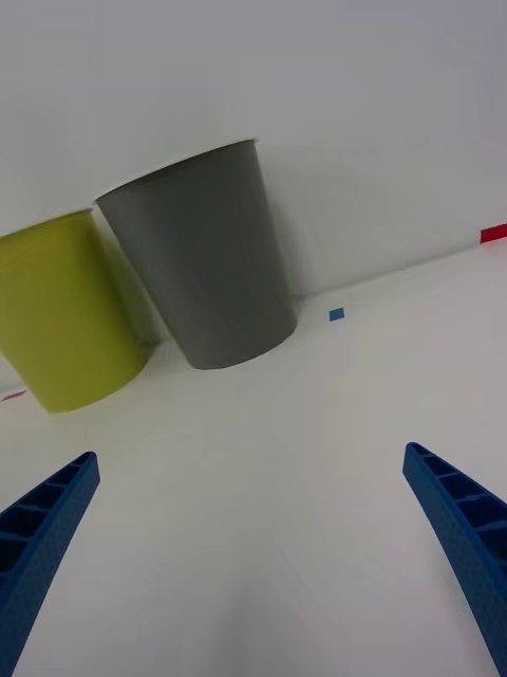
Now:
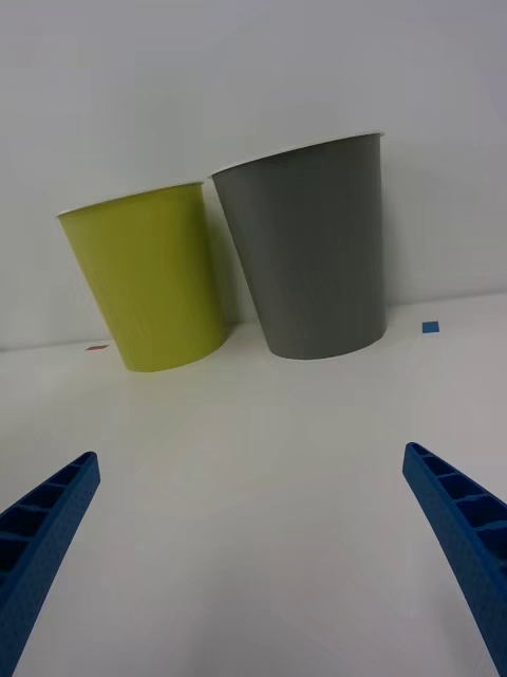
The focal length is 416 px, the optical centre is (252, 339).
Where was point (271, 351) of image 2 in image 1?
[192, 365]
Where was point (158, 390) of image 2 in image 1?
[82, 428]
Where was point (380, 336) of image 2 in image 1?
[292, 331]
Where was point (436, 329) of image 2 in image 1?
[342, 315]
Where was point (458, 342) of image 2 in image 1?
[362, 323]
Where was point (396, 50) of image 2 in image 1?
[256, 61]
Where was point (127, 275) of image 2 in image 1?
[26, 315]
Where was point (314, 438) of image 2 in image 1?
[241, 442]
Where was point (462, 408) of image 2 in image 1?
[370, 384]
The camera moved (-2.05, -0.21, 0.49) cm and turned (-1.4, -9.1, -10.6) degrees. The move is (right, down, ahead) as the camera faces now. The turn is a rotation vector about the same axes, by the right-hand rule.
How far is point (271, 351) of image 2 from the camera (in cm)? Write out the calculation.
Match in image 1: (192, 365)
Lens distortion: small
With the camera's turn undone = (192, 365) rotated by (1.4, 9.1, 10.6) degrees = (255, 349)
Parallax in x = 255 - 271 = -16 px
Pixels from centre = 255 - 252 = 3 px
Depth = (focal length * move right - pixels from centre * move ahead) / parallax = (416 * (-2.05) - 3 * 0.49) / (-16) = (-852.8 - 1.47) / (-16) = -854.27 / (-16) = 53.4 cm
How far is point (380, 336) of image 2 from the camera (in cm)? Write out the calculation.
Match in image 1: (292, 331)
Lens distortion: small
With the camera's turn undone = (292, 331) rotated by (1.4, 9.1, 10.6) degrees = (362, 334)
Parallax in x = 362 - 380 = -18 px
Pixels from centre = 362 - 252 = 110 px
Depth = (focal length * move right - pixels from centre * move ahead) / parallax = (416 * (-2.05) - 110 * 0.49) / (-18) = (-852.8 - 53.9) / (-18) = -906.7 / (-18) = 50.4 cm
